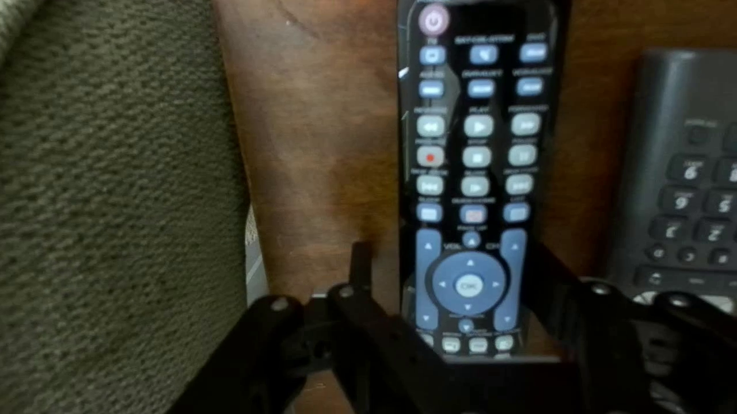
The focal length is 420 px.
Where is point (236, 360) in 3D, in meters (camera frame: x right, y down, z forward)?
(-0.029, 0.033, 0.091)

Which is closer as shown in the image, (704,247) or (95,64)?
(95,64)

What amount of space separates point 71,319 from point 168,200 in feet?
0.14

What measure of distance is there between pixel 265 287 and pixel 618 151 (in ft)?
0.52

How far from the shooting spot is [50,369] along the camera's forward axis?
99mm

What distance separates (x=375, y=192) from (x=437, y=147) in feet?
0.14

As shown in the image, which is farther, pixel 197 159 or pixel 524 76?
pixel 197 159

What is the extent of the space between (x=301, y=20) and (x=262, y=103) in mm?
33

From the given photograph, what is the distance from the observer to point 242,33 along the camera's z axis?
14.9 cm

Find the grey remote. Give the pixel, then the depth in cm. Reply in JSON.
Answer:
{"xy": [679, 178], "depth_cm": 13.0}

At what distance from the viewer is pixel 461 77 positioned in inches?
4.80

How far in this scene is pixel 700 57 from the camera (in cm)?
12.0

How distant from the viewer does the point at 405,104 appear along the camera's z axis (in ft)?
0.42

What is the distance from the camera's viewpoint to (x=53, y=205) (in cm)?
10.0

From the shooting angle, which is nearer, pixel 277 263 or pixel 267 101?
pixel 267 101

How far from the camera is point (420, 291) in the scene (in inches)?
6.02

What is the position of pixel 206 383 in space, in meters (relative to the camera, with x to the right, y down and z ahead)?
(-0.033, 0.035, 0.085)

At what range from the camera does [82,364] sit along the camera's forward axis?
10.6 cm
